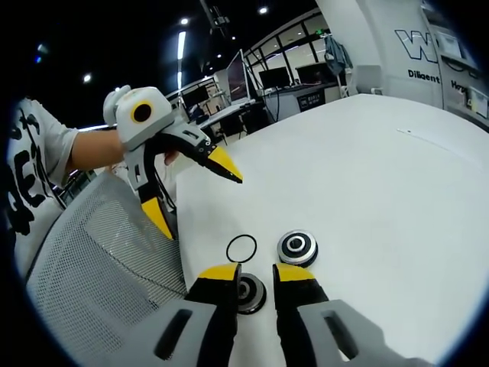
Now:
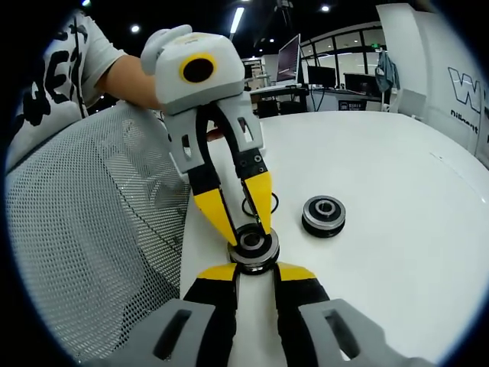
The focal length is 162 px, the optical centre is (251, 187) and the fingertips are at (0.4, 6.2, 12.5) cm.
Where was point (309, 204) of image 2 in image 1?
[281, 244]
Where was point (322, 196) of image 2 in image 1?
[292, 232]
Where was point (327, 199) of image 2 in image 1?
[296, 235]
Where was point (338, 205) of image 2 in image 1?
[308, 237]
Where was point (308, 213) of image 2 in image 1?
[282, 254]
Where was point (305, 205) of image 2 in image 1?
[278, 245]
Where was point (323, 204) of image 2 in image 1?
[293, 241]
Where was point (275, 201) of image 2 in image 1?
[253, 244]
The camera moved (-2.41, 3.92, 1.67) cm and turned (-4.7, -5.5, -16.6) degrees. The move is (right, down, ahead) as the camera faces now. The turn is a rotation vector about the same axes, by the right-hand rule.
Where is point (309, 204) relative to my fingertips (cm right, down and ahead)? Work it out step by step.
In image 1: (281, 244)
Lens distortion: small
Without the rotation = (281, 244) rotated by (4.7, 5.5, 16.6) degrees = (281, 239)
Shift in y = 239 - 204 = 35 px
Pixels from centre = 239 - 187 = 52 px
Depth = (focal length * move down - pixels from centre * move ahead) / shift = (162 * 3.92 - 52 * 1.67) / 35 = (635.04 - 86.84) / 35 = 548.2 / 35 = 15.7 cm
Right of the camera ~ 5.8 cm
Down from the camera ~ 1.7 cm
From the fingertips = (right, down, depth) - fingertips = (5.8, 1.7, 15.7) - (0.4, 6.2, 12.5) = (5.4, -4.5, 3.2) cm
Is that point where the fingertips would close? no
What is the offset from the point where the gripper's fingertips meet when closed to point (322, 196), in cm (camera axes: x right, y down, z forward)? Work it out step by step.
In image 1: (292, 232)
Lens distortion: small
Without the rotation = (292, 232) rotated by (4.7, 5.5, 16.6) degrees = (295, 231)
Shift in y = 231 - 196 = 35 px
Pixels from centre = 231 - 187 = 44 px
Depth = (focal length * move down - pixels from centre * move ahead) / shift = (162 * 3.92 - 44 * 1.67) / 35 = (635.04 - 73.48) / 35 = 561.56 / 35 = 16.0 cm
Right of the camera ~ 7.6 cm
Down from the camera ~ 1.0 cm
From the fingertips = (right, down, depth) - fingertips = (7.6, 1.0, 16.0) - (0.4, 6.2, 12.5) = (7.2, -5.2, 3.5) cm
Is that point where the fingertips would close? no
